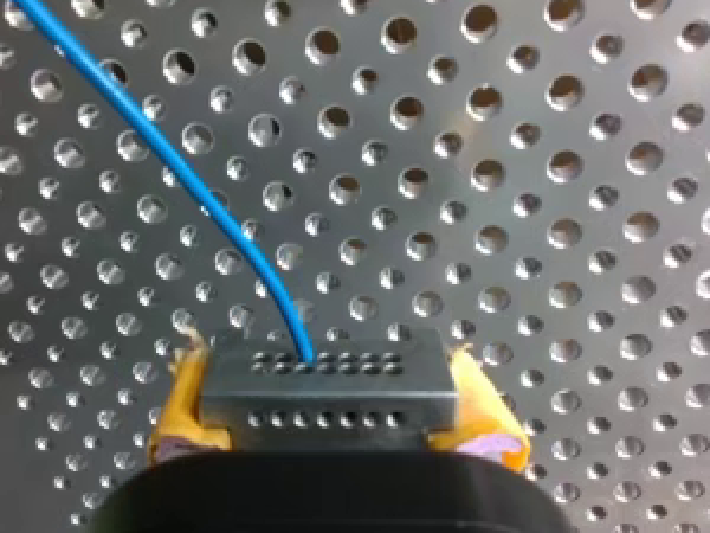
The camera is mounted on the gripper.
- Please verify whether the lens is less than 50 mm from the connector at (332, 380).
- no
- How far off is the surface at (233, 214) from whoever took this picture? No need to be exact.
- 8 in
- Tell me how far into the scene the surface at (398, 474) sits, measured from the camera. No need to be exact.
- 3 in
